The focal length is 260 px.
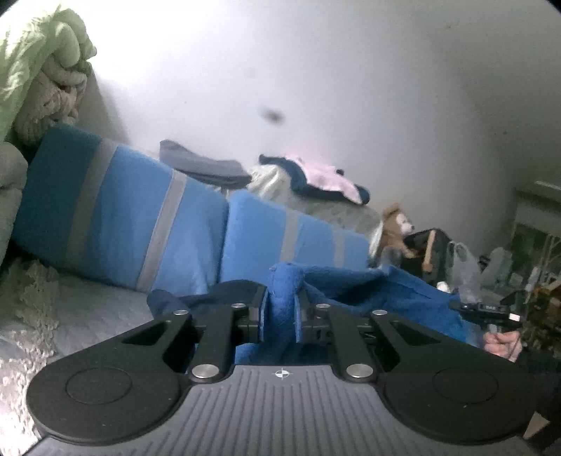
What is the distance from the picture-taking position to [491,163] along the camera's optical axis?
1837 millimetres

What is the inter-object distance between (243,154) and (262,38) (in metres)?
0.503

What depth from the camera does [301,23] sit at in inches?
33.75

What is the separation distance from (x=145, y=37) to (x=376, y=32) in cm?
113.4

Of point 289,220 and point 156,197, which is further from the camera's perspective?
point 289,220

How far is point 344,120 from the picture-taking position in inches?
42.52

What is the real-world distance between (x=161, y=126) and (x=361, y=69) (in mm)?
955

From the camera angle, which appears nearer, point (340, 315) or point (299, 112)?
point (340, 315)

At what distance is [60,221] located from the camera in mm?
381

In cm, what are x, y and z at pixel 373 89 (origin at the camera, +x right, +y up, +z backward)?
(45.8, 72.4, -109.6)

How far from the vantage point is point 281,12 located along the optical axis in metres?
0.805

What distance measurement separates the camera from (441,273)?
1.114 m

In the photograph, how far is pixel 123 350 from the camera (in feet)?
0.204

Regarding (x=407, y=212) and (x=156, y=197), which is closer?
(x=156, y=197)

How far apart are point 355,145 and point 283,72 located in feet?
1.556

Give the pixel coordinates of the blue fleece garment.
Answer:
(368, 291)

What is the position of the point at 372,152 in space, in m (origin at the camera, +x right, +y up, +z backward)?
(0.445, 0.400, -1.181)

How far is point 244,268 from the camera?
690 mm
